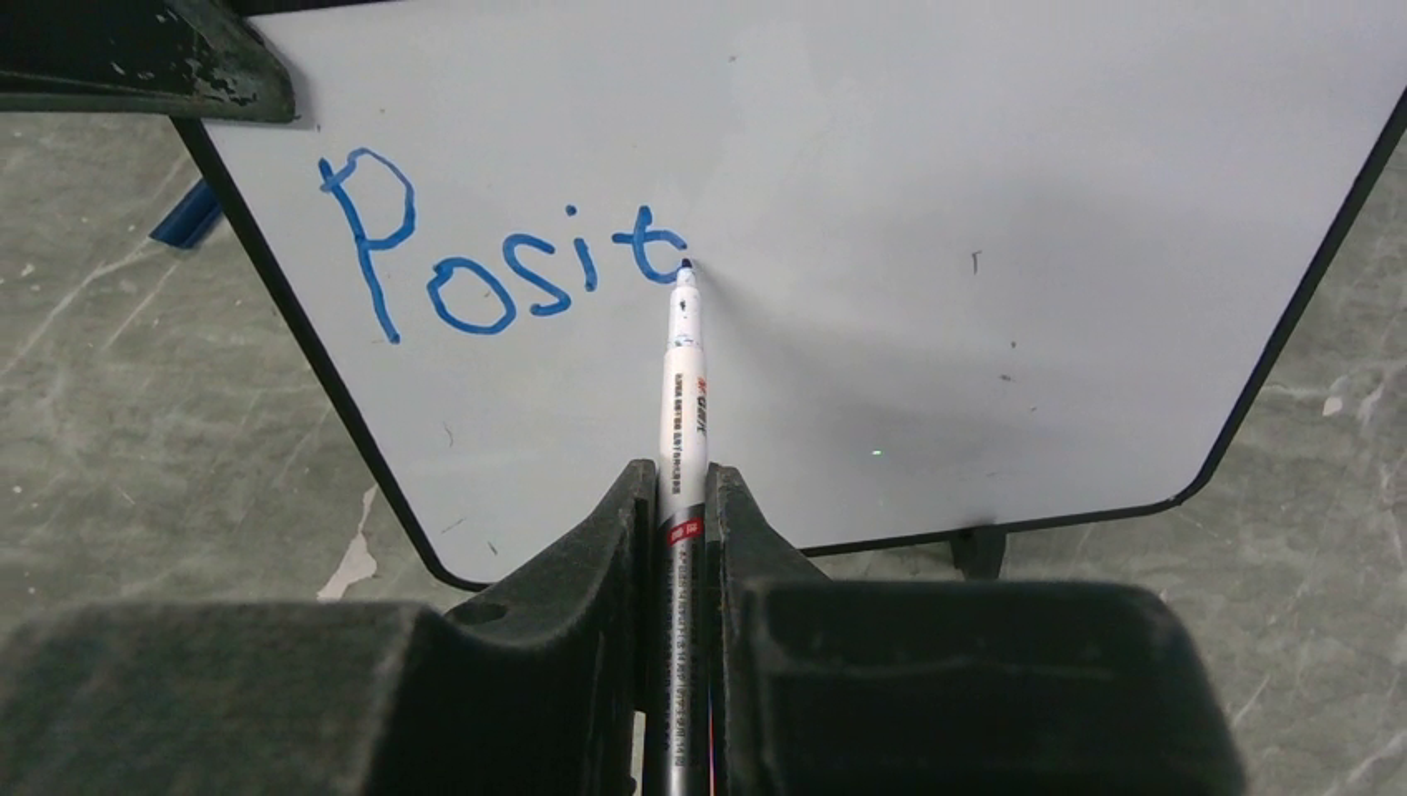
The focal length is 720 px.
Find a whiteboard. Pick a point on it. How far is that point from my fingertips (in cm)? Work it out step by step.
Where the fingertips would meet: at (689, 485), depth ≈ 14.9 cm
Whiteboard: at (999, 198), depth ≈ 18.8 cm
Ahead = object depth - fingertip depth = 18.8 - 14.9 = 3.9 cm
Right of the fingertips ≈ 8.0 cm
Down from the fingertips ≈ -7.0 cm
Distance = √(ahead² + right² + down²) = √(3.9² + 8.0² + (-7.0)²) = 11.3 cm
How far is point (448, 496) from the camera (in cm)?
24.6
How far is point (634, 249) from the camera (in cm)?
19.1
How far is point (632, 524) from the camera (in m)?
0.112
